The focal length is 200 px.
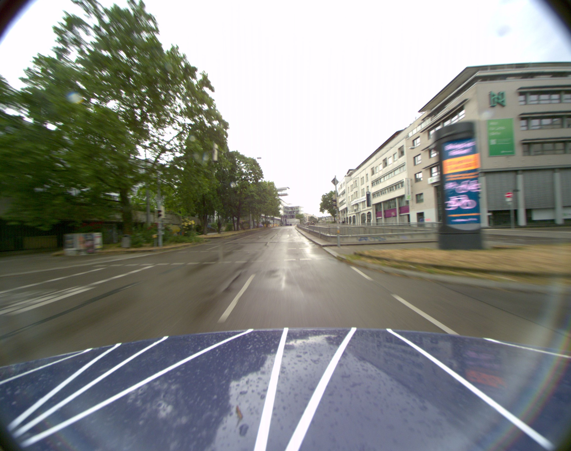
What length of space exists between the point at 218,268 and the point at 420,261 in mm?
7363

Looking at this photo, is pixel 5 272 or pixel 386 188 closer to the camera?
pixel 5 272

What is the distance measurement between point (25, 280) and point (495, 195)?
38220 mm

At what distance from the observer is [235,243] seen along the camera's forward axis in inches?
750

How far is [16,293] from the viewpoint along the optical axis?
571 centimetres

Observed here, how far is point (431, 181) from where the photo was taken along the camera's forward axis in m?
31.2

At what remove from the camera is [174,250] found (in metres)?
14.2

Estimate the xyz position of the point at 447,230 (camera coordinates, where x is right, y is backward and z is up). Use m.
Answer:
(6.31, -7.88, -0.10)

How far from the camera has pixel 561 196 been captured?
2327cm

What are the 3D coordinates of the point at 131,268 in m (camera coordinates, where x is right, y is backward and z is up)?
(-6.78, -8.76, -1.79)

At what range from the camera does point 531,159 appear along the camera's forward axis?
2326cm

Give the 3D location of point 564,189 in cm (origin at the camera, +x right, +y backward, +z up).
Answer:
(3239, -2335, 449)

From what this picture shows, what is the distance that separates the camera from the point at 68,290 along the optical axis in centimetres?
591

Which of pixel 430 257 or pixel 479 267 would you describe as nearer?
pixel 479 267

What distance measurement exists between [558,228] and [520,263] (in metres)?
27.0

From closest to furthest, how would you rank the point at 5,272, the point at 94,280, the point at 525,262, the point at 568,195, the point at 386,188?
the point at 525,262 < the point at 94,280 < the point at 5,272 < the point at 568,195 < the point at 386,188

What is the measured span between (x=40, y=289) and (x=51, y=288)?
322mm

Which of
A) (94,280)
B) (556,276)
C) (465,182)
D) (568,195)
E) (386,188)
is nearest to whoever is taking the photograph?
(556,276)

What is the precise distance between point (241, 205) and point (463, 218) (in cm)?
3660

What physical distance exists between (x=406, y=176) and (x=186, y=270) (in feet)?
136

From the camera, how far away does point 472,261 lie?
602cm

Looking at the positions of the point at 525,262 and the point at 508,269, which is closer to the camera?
the point at 508,269

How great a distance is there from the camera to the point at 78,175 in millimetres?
11689
